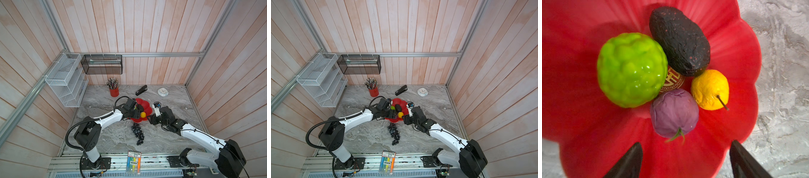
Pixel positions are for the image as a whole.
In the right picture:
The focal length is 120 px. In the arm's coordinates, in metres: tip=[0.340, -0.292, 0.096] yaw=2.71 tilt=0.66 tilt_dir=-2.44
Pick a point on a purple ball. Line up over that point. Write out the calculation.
Purple ball: pixel (674, 112)
Where the gripper would land: (675, 136)
Gap right in the picture ~ -0.002 m
Gap up in the picture ~ 0.022 m
Picture right, in the arm's axes = (cos(yaw), sin(yaw)) = (cos(2.71), sin(2.71)) = (-0.908, 0.418)
Picture up, in the arm's axes = (-sin(yaw), cos(yaw)) = (-0.418, -0.908)
Move = gap right * picture right + gap up * picture up = -0.002 * (-0.908, 0.418) + 0.022 * (-0.418, -0.908) = (-0.007, -0.021) m
New position = tip + move = (0.340, -0.292) + (-0.007, -0.021) = (0.333, -0.313) m
Distance to move = sqrt((-0.007)**2 + (-0.021)**2) = 0.022 m
Lined up to begin with (within 0.02 m)? 0.022 >= 0.02, so no
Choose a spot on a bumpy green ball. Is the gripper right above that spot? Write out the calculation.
Bumpy green ball: pixel (631, 69)
Where the gripper would land: (675, 136)
Gap right in the picture ~ -0.042 m
Gap up in the picture ~ 0.057 m
Picture right, in the arm's axes = (cos(yaw), sin(yaw)) = (cos(2.71), sin(2.71)) = (-0.908, 0.418)
Picture up, in the arm's axes = (-sin(yaw), cos(yaw)) = (-0.418, -0.908)
Move = gap right * picture right + gap up * picture up = -0.042 * (-0.908, 0.418) + 0.057 * (-0.418, -0.908) = (0.014, -0.069) m
New position = tip + move = (0.340, -0.292) + (0.014, -0.069) = (0.354, -0.361) m
Distance to move = sqrt(0.014**2 + (-0.069)**2) = 0.070 m
Lined up (within 0.02 m)? 0.070 >= 0.02, so no
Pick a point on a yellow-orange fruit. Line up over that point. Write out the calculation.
Yellow-orange fruit: pixel (710, 89)
Where the gripper would land: (675, 136)
Gap right in the picture ~ 0.039 m
Gap up in the picture ~ 0.044 m
Picture right, in the arm's axes = (cos(yaw), sin(yaw)) = (cos(2.71), sin(2.71)) = (-0.908, 0.418)
Picture up, in the arm's axes = (-sin(yaw), cos(yaw)) = (-0.418, -0.908)
Move = gap right * picture right + gap up * picture up = 0.039 * (-0.908, 0.418) + 0.044 * (-0.418, -0.908) = (-0.054, -0.024) m
New position = tip + move = (0.340, -0.292) + (-0.054, -0.024) = (0.286, -0.316) m
Distance to move = sqrt((-0.054)**2 + (-0.024)**2) = 0.059 m
Lined up to begin with (within 0.02 m)? 0.059 >= 0.02, so no
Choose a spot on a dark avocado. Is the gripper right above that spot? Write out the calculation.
Dark avocado: pixel (679, 40)
Where the gripper would land: (675, 136)
Gap right in the picture ~ 0.001 m
Gap up in the picture ~ 0.091 m
Picture right, in the arm's axes = (cos(yaw), sin(yaw)) = (cos(2.71), sin(2.71)) = (-0.908, 0.418)
Picture up, in the arm's axes = (-sin(yaw), cos(yaw)) = (-0.418, -0.908)
Move = gap right * picture right + gap up * picture up = 0.001 * (-0.908, 0.418) + 0.091 * (-0.418, -0.908) = (-0.039, -0.082) m
New position = tip + move = (0.340, -0.292) + (-0.039, -0.082) = (0.301, -0.374) m
Distance to move = sqrt((-0.039)**2 + (-0.082)**2) = 0.091 m
Lined up (within 0.02 m)? 0.091 >= 0.02, so no
